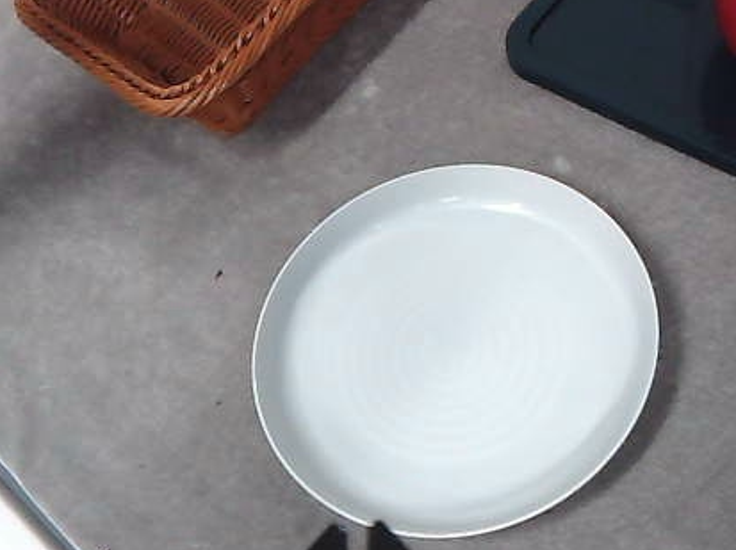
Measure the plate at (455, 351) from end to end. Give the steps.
True size ≈ 18.3 cm
Edge pixels: (253, 351), (656, 351)
Size in pixels = 656 − 253 = 403 px
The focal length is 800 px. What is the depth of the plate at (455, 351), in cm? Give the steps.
Depth = focal length × true size ÷ size in pixels = 800 × 18.3 ÷ 403 = 36.3 cm
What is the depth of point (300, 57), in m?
0.472
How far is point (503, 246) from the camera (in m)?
0.388
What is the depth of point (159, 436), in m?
0.408
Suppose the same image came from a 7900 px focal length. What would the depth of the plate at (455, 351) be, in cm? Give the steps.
Depth = focal length × true size ÷ size in pixels = 7900 × 18.3 ÷ 403 = 358.7 cm
